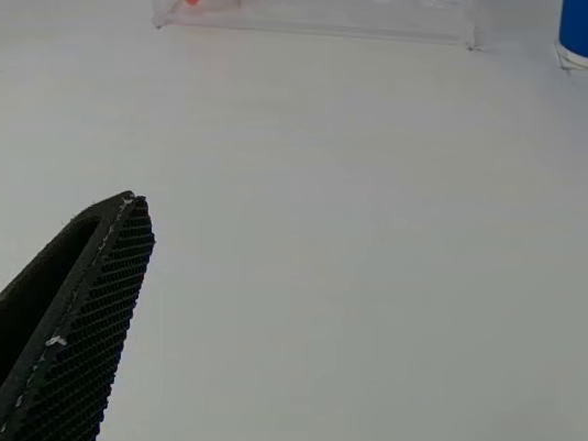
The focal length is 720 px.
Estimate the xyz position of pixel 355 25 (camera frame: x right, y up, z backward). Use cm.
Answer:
(4.7, 14.4, -53.2)

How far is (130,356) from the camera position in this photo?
0.284 meters

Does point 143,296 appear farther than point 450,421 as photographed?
Yes

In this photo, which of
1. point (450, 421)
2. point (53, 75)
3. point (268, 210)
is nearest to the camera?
point (450, 421)

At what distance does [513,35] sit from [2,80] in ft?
1.179

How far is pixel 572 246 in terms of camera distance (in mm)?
334

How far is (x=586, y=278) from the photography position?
31.7cm

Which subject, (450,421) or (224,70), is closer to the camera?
(450,421)

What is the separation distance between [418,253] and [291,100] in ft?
0.520

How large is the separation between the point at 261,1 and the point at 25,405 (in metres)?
0.499

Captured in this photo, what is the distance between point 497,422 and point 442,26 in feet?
1.154

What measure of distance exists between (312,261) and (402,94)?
0.174 meters

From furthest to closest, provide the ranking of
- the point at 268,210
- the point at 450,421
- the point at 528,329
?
1. the point at 268,210
2. the point at 528,329
3. the point at 450,421

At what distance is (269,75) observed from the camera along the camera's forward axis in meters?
0.476

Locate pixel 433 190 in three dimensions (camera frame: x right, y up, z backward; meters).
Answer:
(0.074, 0.016, -0.372)

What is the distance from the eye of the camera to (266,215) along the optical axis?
0.357m

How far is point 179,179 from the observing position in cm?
38.0

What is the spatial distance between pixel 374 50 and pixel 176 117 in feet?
0.523

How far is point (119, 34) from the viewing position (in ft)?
1.734

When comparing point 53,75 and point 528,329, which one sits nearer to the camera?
point 528,329

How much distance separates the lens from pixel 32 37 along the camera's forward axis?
0.520 metres

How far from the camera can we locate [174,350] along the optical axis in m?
0.287

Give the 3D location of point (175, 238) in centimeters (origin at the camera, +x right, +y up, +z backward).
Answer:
(-5.5, -0.8, -34.3)
